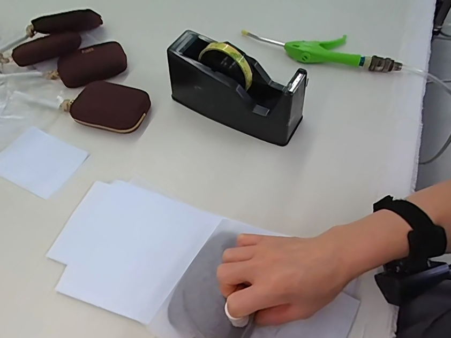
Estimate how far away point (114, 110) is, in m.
0.457
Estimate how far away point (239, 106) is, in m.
0.407
